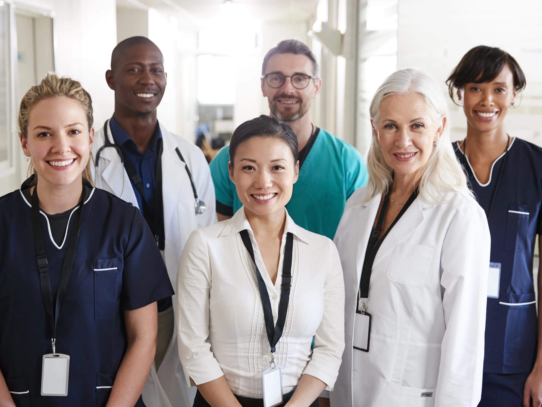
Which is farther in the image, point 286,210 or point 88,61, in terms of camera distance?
point 88,61

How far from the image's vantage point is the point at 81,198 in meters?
1.30

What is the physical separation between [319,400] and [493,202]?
933 mm

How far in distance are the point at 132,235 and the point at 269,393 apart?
23.0 inches

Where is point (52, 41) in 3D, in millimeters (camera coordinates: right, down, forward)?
(-1353, -1000, 2758)

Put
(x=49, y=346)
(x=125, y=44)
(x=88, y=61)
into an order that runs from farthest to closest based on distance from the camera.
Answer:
(x=88, y=61) > (x=125, y=44) > (x=49, y=346)

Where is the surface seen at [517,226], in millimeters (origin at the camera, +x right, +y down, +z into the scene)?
(860, 79, 1568)

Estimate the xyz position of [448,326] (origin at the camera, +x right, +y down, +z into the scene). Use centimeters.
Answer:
(50, 35, 126)

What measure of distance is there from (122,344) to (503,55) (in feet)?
5.32

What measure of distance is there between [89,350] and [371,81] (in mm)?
2839

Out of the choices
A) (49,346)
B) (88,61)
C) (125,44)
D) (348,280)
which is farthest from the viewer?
(88,61)

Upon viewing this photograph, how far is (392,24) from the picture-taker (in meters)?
2.97

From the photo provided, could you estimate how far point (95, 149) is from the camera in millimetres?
1744

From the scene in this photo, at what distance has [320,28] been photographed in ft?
14.5

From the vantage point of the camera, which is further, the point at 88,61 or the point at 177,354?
the point at 88,61

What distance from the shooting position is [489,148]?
169 centimetres

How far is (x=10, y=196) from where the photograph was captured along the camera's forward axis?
1269 millimetres

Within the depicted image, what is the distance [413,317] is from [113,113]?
138cm

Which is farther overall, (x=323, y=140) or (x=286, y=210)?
(x=323, y=140)

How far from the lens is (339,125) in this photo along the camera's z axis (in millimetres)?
4143

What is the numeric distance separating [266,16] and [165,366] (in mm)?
4144

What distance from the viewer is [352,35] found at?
11.9 feet

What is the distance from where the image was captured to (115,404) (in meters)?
1.23
